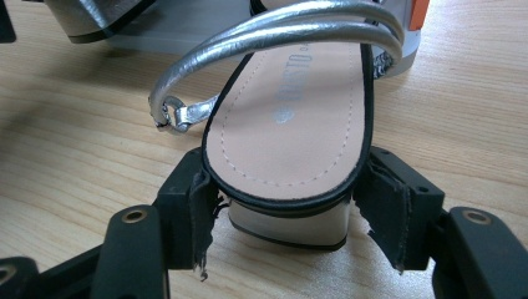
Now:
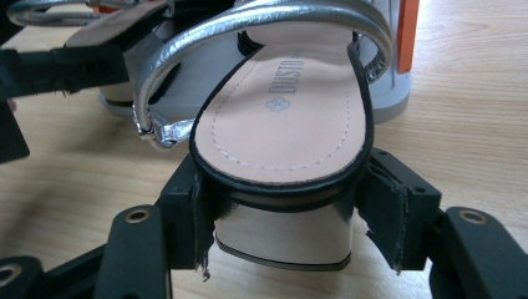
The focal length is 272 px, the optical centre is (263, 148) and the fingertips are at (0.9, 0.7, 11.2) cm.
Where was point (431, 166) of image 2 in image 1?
[427, 121]
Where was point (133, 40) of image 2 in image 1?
out of view
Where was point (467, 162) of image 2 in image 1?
[463, 121]
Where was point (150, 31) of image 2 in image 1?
out of view
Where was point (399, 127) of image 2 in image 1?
[401, 84]
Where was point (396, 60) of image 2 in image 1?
[408, 18]
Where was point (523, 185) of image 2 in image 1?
[514, 145]
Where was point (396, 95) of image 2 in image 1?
[403, 50]
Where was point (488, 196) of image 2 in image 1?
[479, 153]
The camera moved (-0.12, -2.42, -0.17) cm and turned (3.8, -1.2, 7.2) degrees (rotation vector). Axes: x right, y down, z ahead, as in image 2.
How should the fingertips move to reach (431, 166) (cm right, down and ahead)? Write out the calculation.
Same point in image 1: (427, 121)
Lens distortion: small
Without the rotation = (427, 121) rotated by (-3.8, 1.2, -7.2) degrees = (430, 118)
Disparity in y = 118 - 166 = -48 px
Pixels from centre = 118 - 148 = -30 px
Depth = (focal length * move down - pixels from centre * move ahead) / disparity = (272 * (-2.42) - (-30) * (-0.17)) / (-48) = (-658.24 - 5.1) / (-48) = -663.34 / (-48) = 13.8 cm
Right of the camera = (x - centre x) * depth / focal length = (431 - 263) * 13.8 / 272 = 8.5 cm
Down from the camera = (y - centre y) * depth / focal length = (166 - 148) * 13.8 / 272 = 0.9 cm
Offset = (right, down, depth) - fingertips = (8.5, 0.9, 13.8) - (0.9, 0.7, 11.2) = (7.6, 0.2, 2.6) cm
Would closing now pinch that exact spot? no
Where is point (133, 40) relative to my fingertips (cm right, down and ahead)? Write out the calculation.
Same point in image 1: out of view, so can't triangulate
Depth by eye ~ 17.7 cm
Right of the camera = (x - centre x) * depth / focal length = (133 - 263) * 17.7 / 272 = -8.5 cm
Down from the camera = (y - centre y) * depth / focal length = (40 - 148) * 17.7 / 272 = -7.0 cm
Offset = (right, down, depth) - fingertips = (-8.5, -7.0, 17.7) - (0.9, 0.7, 11.2) = (-9.4, -7.7, 6.5) cm
Would closing now pinch that exact spot? no
